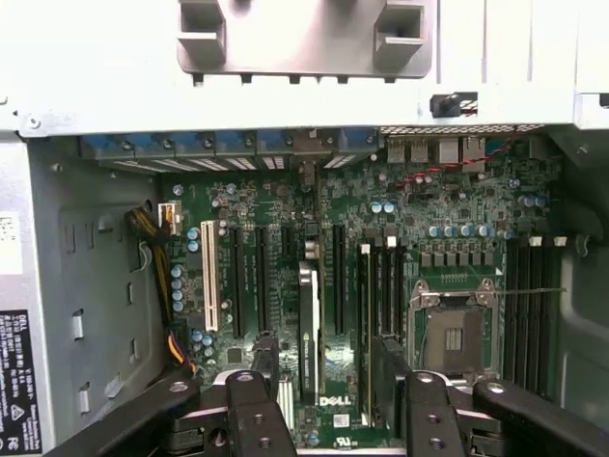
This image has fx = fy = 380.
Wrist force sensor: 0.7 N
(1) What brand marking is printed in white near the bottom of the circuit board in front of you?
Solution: It says DELL.
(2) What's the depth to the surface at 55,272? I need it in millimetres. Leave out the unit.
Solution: 168
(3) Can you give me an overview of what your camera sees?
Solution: I'm looking into an open computer case with a green circuit board that carries slots, connectors and a processor socket. Dark gripper parts reach in from the bottom of the view, and bundled coloured wires run along the left side of the board.
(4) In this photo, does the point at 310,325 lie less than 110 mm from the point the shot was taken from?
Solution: No.
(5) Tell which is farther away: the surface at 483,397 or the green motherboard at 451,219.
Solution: green motherboard at 451,219
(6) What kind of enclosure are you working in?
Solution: I'm working in an open metal computer case.
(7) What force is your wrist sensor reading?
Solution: My wrist force sensor is reading 0.7 N.
